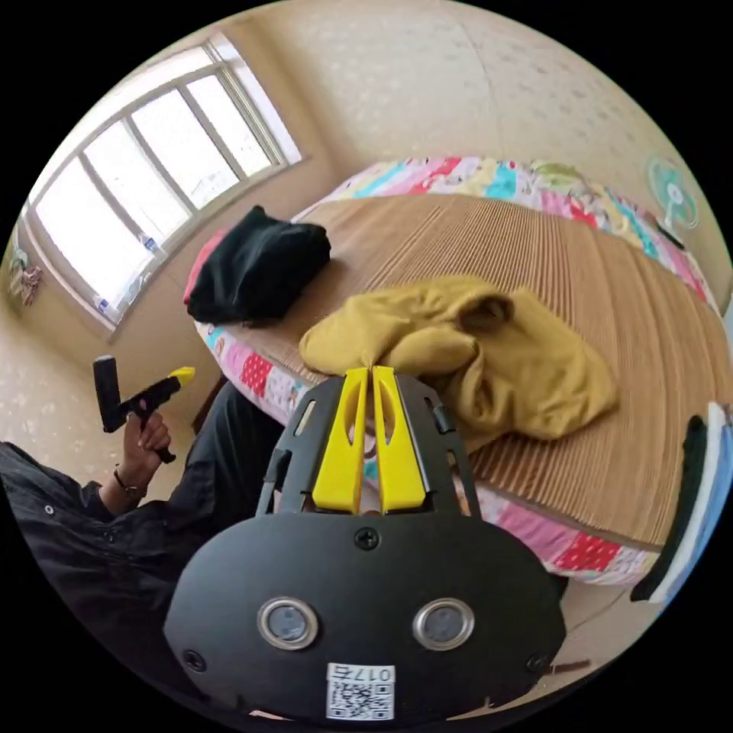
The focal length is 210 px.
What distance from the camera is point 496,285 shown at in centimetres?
36.1

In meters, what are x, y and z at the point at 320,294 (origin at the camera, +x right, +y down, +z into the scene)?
(-0.118, -0.199, 0.513)

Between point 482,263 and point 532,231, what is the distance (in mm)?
264

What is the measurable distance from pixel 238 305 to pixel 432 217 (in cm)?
62.0

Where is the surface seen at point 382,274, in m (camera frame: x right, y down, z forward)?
(0.037, -0.232, 0.474)

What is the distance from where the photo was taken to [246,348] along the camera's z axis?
0.508 metres

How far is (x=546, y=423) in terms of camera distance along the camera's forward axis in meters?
0.199

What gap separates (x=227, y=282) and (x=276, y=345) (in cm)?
19.9

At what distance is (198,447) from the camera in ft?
1.242

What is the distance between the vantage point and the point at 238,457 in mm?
389

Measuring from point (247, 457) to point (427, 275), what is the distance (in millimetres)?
558

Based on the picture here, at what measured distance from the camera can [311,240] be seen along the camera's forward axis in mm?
487

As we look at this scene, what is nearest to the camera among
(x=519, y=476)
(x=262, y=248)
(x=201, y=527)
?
(x=519, y=476)

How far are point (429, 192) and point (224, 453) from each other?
1.131 meters

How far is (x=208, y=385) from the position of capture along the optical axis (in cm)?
139.5

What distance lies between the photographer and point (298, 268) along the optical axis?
0.496 m

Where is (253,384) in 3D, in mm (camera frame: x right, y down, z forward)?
(-261, 27, 451)

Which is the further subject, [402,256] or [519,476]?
[402,256]

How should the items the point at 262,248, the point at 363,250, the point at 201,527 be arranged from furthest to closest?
the point at 363,250, the point at 262,248, the point at 201,527

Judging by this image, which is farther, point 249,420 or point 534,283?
point 249,420

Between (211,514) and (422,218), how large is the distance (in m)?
0.945

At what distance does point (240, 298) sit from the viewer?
400 millimetres
